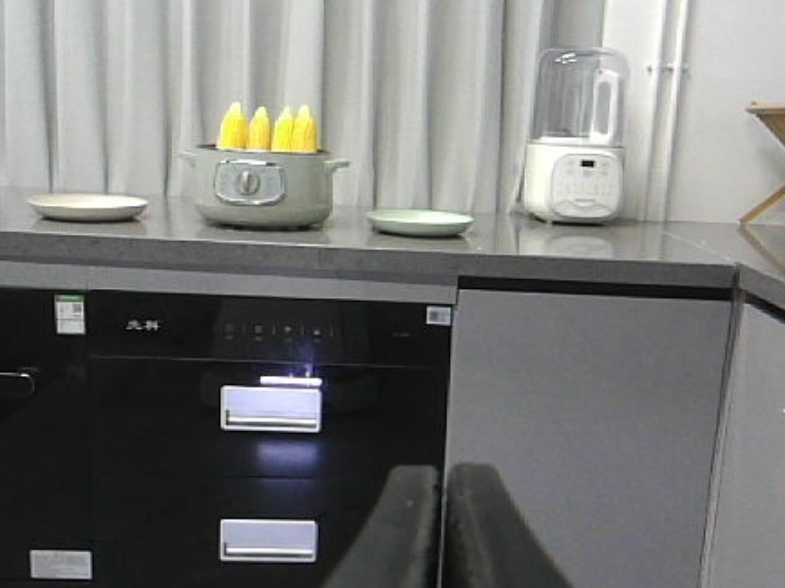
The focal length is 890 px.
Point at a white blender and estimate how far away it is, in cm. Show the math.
Position in the image: (574, 165)
Edge pixels: (571, 220), (578, 47)
Size in the image = √((578 − 571)² + (220 − 47)²) = 173 px
Physical size ≈ 36.2 cm
Distance from the camera = focal length × physical size ÷ size in the image = 890 × 36.2 ÷ 173 = 186.2 cm
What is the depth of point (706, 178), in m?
2.074
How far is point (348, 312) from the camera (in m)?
1.462
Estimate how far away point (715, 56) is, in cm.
201.1
